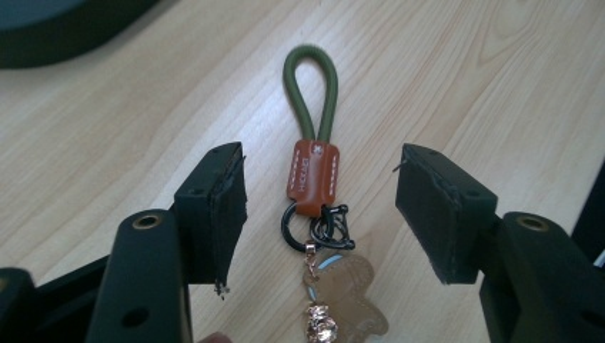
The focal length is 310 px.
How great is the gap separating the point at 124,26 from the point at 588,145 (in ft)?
0.988

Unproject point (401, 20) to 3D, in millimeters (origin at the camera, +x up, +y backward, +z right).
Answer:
(102, -209, 67)

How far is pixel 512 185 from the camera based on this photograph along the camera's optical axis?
0.188 meters

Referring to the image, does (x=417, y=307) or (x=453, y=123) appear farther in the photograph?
(x=453, y=123)

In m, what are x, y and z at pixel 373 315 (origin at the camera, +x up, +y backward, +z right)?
(-0.073, -0.158, 0.036)

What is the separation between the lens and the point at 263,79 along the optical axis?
0.186 metres

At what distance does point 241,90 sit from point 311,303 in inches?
4.90

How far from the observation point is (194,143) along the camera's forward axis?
171mm

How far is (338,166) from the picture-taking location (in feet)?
0.583

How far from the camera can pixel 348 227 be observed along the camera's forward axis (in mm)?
170

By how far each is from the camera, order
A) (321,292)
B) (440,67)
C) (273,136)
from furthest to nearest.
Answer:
(440,67), (273,136), (321,292)

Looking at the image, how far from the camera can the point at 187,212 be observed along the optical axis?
0.077 metres

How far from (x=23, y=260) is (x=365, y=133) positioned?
0.617 ft

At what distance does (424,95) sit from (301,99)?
8.0cm

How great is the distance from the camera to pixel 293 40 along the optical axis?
0.195 metres

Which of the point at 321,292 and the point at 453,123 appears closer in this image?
the point at 321,292

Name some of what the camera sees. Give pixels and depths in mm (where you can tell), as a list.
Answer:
- keychain (311, 177): 163 mm
- small black rings (321, 226)
- charm (343, 300): 157 mm

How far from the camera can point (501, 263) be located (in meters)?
0.071
